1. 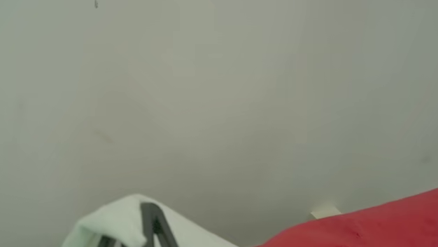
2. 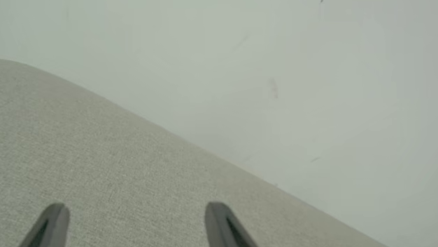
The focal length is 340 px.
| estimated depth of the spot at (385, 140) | 76.8 cm |
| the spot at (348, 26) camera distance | 68.6 cm |
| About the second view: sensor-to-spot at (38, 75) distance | 41.6 cm |
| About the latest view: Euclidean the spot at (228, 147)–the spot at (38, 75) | 43.6 cm |
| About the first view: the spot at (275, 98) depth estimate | 55.5 cm |
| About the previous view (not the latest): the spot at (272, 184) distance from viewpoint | 68.8 cm |
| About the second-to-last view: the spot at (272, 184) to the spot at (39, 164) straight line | 44.2 cm |
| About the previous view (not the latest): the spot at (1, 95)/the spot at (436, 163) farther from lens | the spot at (436, 163) |
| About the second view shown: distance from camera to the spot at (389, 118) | 75.3 cm |
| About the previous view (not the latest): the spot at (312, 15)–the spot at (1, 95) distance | 40.2 cm |
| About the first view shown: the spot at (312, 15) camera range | 50.9 cm |
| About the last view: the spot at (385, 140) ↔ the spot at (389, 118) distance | 4.3 cm |
